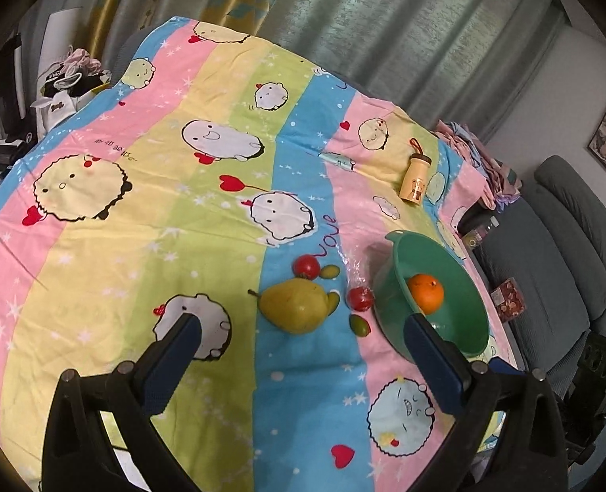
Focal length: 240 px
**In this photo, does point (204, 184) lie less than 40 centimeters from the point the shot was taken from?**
Yes

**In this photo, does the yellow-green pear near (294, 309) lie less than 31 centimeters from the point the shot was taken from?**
Yes

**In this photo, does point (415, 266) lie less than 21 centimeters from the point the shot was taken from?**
No

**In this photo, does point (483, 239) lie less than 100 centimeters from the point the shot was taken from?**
Yes

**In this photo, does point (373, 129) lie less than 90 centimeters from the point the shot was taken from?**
Yes

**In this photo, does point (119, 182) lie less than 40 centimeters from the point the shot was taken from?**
Yes

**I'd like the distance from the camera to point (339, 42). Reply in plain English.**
Roughly 70.5 centimeters.

